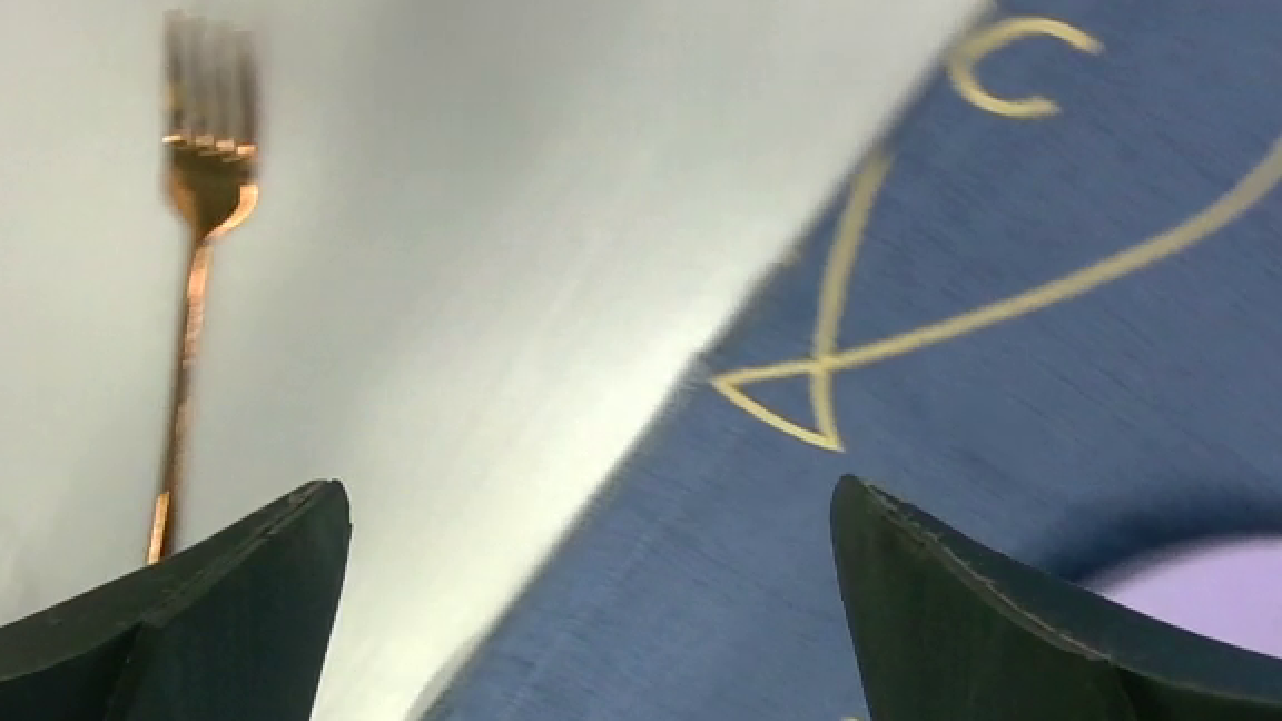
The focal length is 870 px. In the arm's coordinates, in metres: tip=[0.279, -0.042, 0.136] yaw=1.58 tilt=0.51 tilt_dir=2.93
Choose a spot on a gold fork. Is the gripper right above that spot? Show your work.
Gold fork: pixel (210, 130)
Where the gripper would land: (543, 308)
Error right in the picture ≈ -0.088 m
Error up in the picture ≈ 0.054 m
Picture right, in the arm's axes = (cos(yaw), sin(yaw)) = (cos(1.58), sin(1.58)) = (-0.009, 1.000)
Picture up, in the arm's axes = (-sin(yaw), cos(yaw)) = (-1.000, -0.009)
Move = error right × picture right + error up × picture up = -0.088 × (-0.009, 1.000) + 0.054 × (-1.000, -0.009) = (-0.053, -0.088) m
Goal = tip + move = (0.279, -0.042) + (-0.053, -0.088) = (0.226, -0.130) m
Length of the move = √((-0.053)² + (-0.088)²) = 0.103 m
Lined up (within 0.02 m)? 0.103 ≥ 0.02, so no
